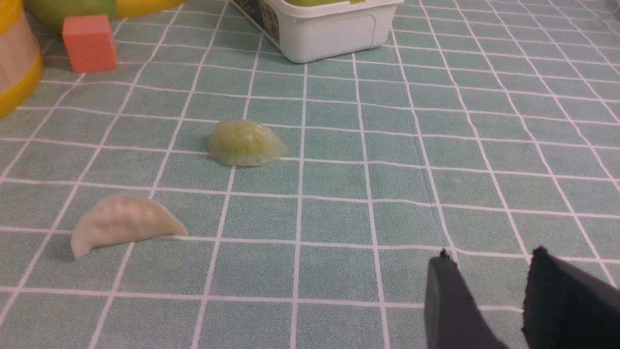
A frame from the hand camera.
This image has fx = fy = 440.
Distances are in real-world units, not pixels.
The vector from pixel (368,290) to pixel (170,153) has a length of 18 centimetres.
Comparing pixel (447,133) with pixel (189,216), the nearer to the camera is pixel (189,216).
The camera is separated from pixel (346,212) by 29 centimetres.
